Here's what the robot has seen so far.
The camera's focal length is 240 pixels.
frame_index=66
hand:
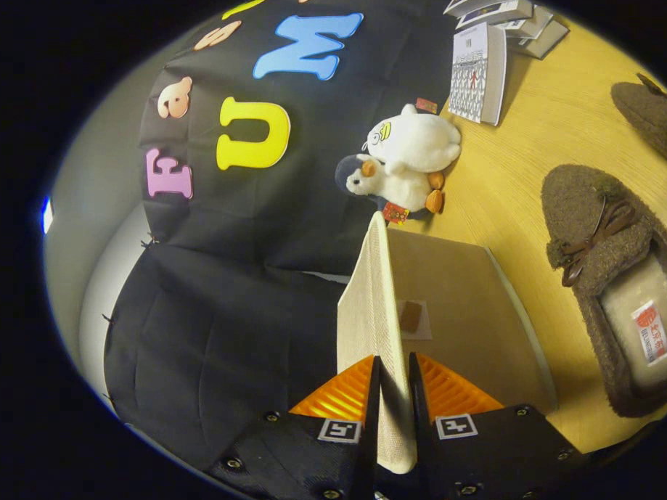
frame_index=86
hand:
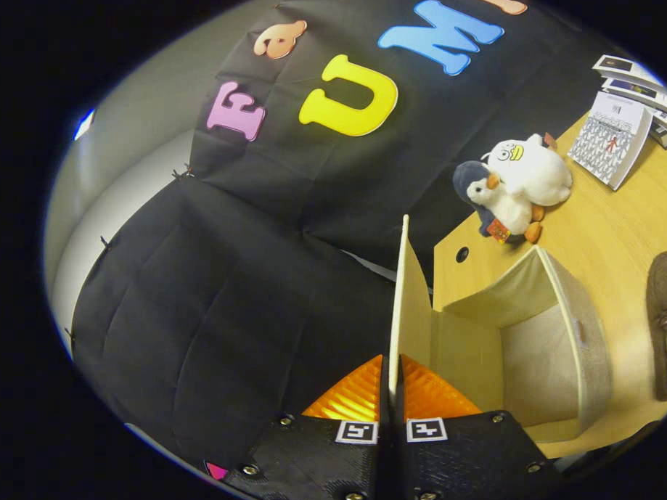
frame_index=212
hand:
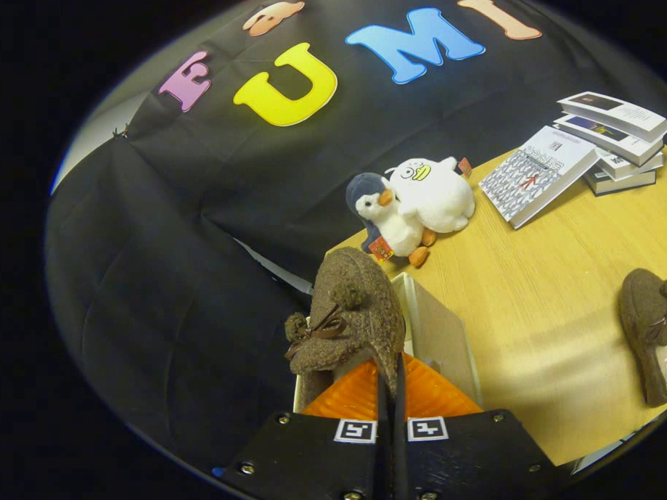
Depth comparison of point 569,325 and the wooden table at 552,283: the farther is the wooden table at 552,283.
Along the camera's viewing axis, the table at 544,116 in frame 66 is 16.9cm out.
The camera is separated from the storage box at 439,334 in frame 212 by 23.7cm.
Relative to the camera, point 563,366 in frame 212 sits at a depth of 16.2cm.
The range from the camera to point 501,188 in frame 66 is 27.4cm.
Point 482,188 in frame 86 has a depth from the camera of 38.4cm.
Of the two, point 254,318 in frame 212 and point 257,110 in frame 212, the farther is point 254,318 in frame 212.
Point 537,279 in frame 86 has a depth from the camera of 22.4cm.
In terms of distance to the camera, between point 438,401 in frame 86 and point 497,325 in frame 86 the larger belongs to point 497,325 in frame 86.
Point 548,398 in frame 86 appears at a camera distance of 16.7cm.
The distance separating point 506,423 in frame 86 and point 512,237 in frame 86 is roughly 52.1cm.
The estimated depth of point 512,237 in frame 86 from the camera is 42.2cm.
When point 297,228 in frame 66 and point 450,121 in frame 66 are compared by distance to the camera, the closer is point 450,121 in frame 66.
